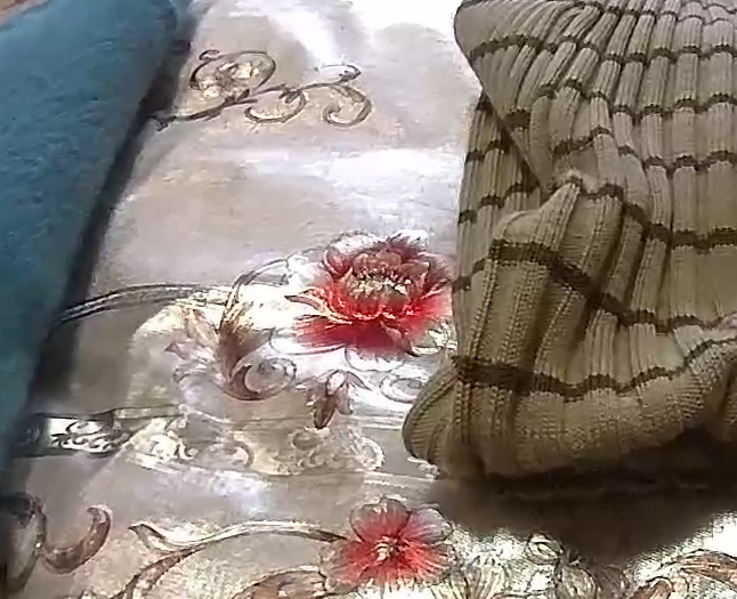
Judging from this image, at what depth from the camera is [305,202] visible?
0.282 metres

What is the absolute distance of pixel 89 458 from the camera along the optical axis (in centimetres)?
21.8

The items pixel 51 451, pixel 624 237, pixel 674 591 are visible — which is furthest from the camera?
pixel 51 451

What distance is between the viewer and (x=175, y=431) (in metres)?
0.221

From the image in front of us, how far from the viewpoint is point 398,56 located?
0.347 meters

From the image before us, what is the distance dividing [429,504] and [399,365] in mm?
46

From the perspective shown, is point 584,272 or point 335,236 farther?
point 335,236

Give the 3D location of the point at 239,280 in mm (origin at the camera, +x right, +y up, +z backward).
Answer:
(-40, 7, -260)

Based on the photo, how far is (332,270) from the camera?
10.08 inches

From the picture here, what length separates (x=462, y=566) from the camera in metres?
0.176

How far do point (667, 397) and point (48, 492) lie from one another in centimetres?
15.5

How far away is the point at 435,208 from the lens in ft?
0.889

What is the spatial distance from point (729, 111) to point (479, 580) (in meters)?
0.143

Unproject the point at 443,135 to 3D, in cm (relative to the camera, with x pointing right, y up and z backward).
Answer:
(2.5, 5.9, -30.1)

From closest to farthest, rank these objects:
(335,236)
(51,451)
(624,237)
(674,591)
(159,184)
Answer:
1. (674,591)
2. (624,237)
3. (51,451)
4. (335,236)
5. (159,184)

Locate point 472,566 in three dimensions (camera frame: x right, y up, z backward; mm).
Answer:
(22, -57, -175)

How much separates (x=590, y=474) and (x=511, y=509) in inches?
0.82

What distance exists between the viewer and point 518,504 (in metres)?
0.184

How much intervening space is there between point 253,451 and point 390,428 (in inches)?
1.38

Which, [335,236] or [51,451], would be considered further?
[335,236]

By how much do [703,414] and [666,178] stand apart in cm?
7.4

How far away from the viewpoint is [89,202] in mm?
288

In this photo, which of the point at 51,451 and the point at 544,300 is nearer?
the point at 544,300
